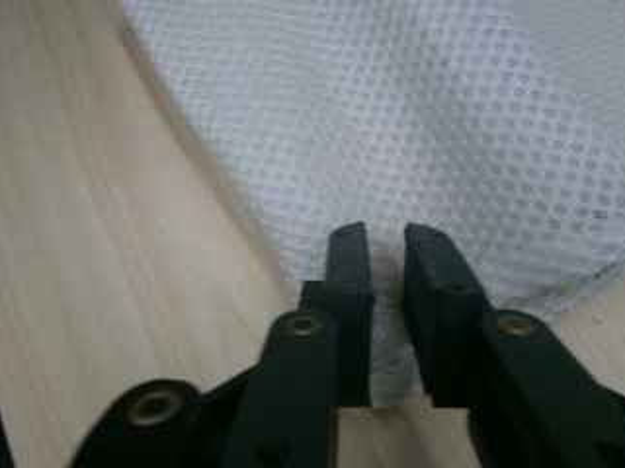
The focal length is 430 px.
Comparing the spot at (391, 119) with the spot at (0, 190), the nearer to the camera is the spot at (391, 119).
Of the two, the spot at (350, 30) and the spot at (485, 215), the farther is the spot at (350, 30).
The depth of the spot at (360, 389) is 71 mm.
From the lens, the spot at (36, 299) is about 130 mm away.
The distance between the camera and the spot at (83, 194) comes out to 137 mm.
